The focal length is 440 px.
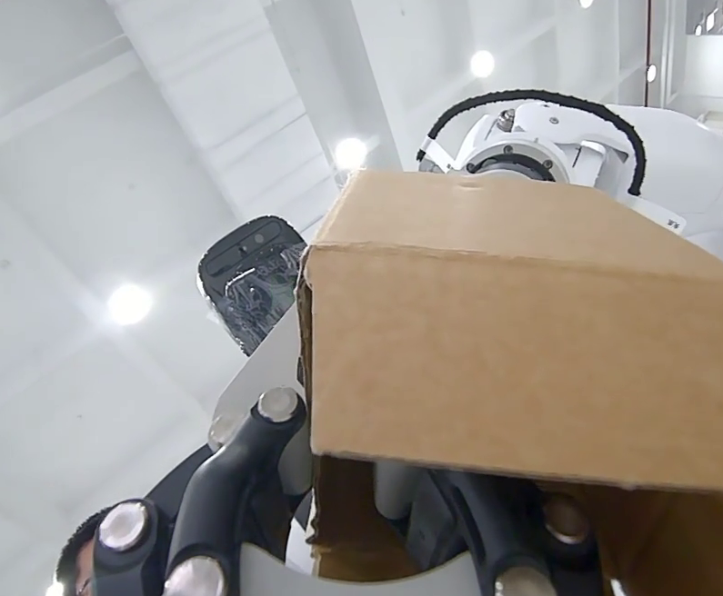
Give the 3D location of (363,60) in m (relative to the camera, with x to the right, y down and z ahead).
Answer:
(-0.011, -2.305, 4.213)

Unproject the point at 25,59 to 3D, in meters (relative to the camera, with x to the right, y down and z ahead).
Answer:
(-2.368, -1.672, 2.993)

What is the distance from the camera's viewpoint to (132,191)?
3714mm

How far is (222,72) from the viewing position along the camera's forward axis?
132.49 inches

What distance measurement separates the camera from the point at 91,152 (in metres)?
3.426

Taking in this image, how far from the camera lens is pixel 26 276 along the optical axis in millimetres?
3587

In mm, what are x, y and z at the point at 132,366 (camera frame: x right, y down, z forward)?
(-2391, 721, 4531)

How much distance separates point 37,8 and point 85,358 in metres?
2.920

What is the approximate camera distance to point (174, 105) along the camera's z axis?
10.822 feet

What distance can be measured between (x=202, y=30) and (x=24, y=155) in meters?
1.604

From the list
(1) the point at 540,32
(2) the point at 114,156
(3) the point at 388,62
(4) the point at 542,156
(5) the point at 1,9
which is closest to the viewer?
(4) the point at 542,156

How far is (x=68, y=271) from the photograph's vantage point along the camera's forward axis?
12.126 feet

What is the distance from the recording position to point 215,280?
53.2cm

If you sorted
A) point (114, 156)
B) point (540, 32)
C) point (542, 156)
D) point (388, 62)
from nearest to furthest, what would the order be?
point (542, 156)
point (114, 156)
point (388, 62)
point (540, 32)

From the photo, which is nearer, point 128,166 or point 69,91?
point 69,91

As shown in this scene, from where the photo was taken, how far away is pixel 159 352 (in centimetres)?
453.5

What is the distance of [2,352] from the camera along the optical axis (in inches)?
147.42

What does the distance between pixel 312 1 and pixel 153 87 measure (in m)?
1.679

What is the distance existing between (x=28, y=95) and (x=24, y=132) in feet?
0.858

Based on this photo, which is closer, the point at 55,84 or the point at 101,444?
the point at 55,84

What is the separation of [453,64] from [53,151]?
4352mm

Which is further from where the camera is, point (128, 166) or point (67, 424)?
point (67, 424)

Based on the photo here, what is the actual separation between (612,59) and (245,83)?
6.778m
